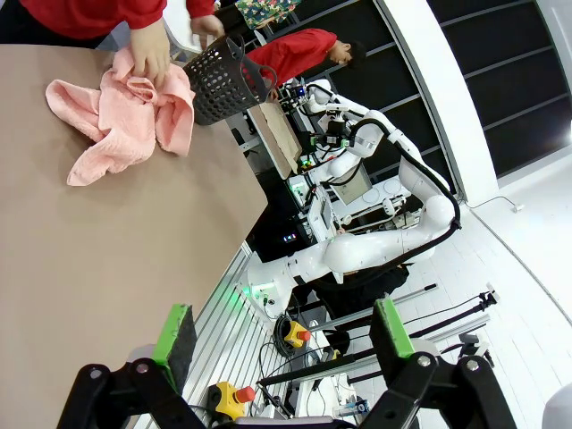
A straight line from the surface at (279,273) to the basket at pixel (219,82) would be 62 cm long.
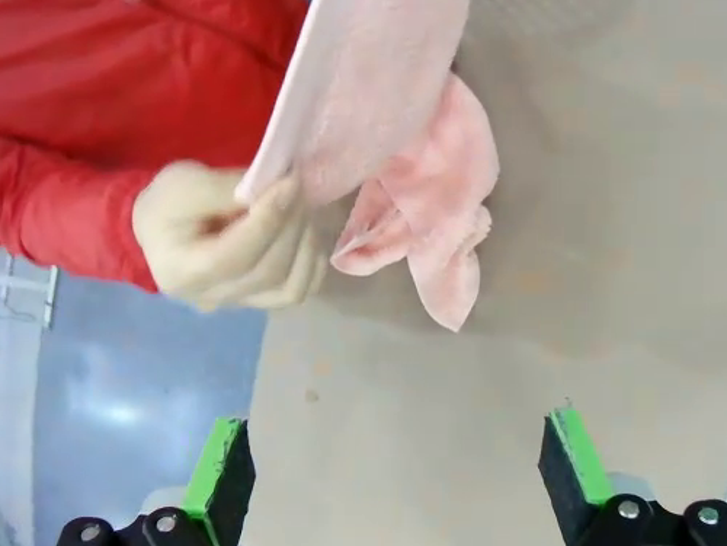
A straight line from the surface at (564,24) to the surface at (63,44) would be 57 cm long.
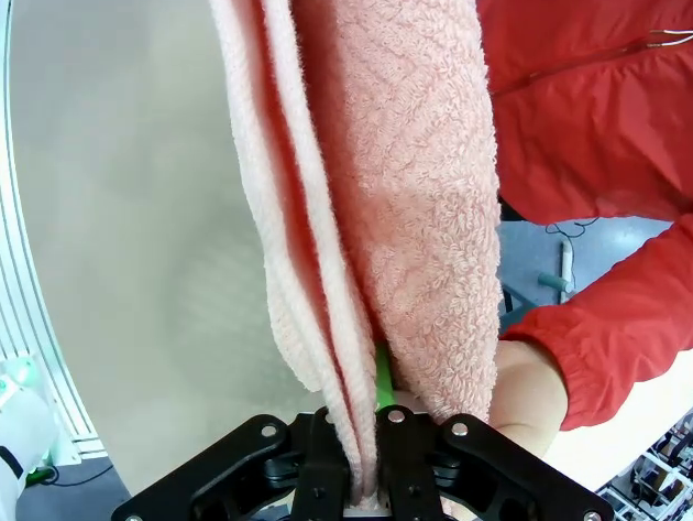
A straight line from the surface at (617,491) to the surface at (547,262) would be 262 cm long.
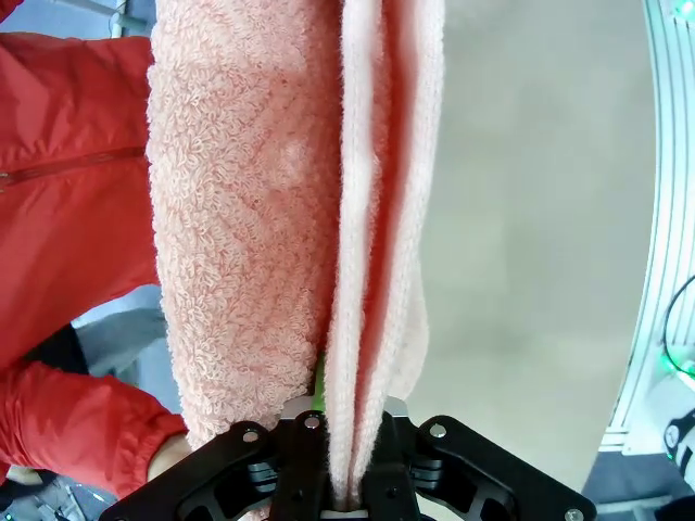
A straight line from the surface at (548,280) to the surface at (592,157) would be 16 cm long.
